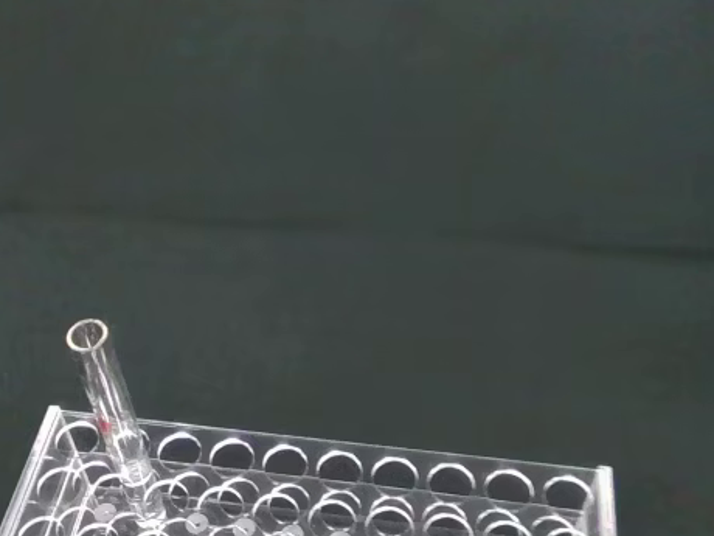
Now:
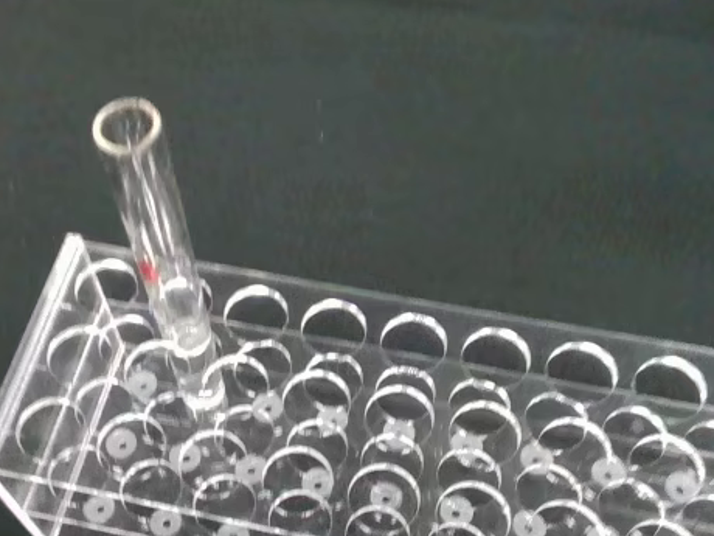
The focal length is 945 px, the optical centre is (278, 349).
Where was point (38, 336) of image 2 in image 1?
[29, 478]
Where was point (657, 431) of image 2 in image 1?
[472, 520]
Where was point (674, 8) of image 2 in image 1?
[484, 221]
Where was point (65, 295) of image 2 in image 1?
[48, 449]
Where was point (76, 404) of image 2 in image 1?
[59, 521]
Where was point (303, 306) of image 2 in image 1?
[211, 444]
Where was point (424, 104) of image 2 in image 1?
[307, 298]
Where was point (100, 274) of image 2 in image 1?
[72, 431]
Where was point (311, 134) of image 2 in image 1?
[225, 323]
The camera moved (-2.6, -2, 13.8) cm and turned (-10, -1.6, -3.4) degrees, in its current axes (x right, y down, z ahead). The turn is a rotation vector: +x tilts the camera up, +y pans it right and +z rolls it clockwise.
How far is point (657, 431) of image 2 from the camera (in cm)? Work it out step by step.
In image 1: (472, 520)
Lens distortion: small
With the camera's turn undone = (472, 520) rotated by (10, 1.6, 3.4) degrees = (491, 366)
Parallax in x = 491 − 657 = -166 px
Pixels from centre = 491 − 278 = 213 px
Depth = (focal length × move right − pixels from centre × move ahead) / parallax = (945 × (-2.6) − 213 × 13.8) / (-166) = (-2457 − 2939.4) / (-166) = -5396.4 / (-166) = 32.5 cm
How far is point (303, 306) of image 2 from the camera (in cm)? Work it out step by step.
In image 1: (211, 444)
Lens distortion: small
With the camera's turn undone = (211, 444) rotated by (10, 1.6, 3.4) degrees = (237, 275)
Parallax in x = 237 − 303 = -66 px
Pixels from centre = 237 − 278 = -41 px
Depth = (focal length × move right − pixels from centre × move ahead) / parallax = (945 × (-2.6) − (-41) × 13.8) / (-66) = (-2457 − (-565.8)) / (-66) = -1891.2 / (-66) = 28.7 cm
